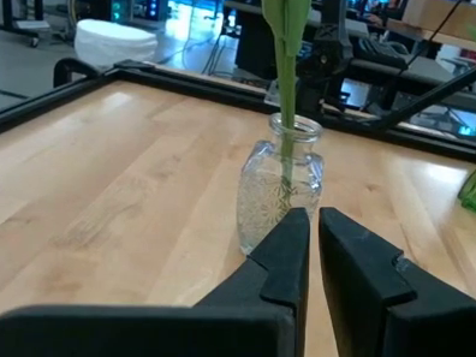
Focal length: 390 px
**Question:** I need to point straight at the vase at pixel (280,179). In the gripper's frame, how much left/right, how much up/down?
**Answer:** 8mm left, 66mm down

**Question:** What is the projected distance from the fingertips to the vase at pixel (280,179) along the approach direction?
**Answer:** 198mm

